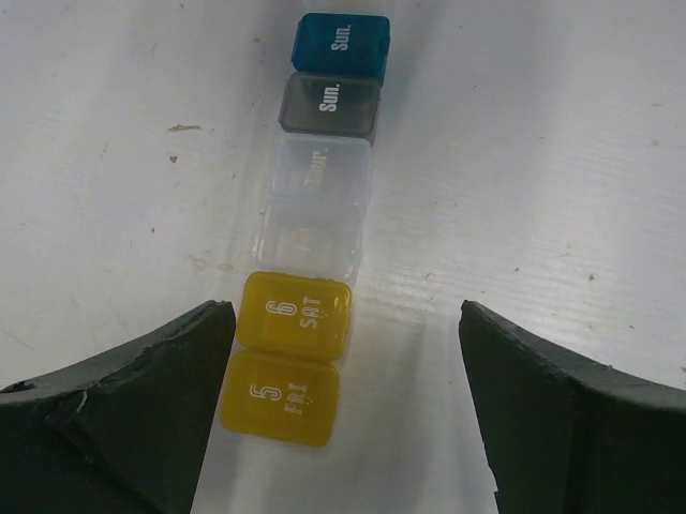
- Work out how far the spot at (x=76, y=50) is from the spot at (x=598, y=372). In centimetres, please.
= 26.8
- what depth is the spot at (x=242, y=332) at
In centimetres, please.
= 15.3
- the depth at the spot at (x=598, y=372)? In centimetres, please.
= 8.5
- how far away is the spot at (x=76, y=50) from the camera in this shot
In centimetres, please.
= 21.7
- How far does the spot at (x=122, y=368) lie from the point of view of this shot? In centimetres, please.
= 8.6
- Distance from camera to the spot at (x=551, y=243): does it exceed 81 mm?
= yes
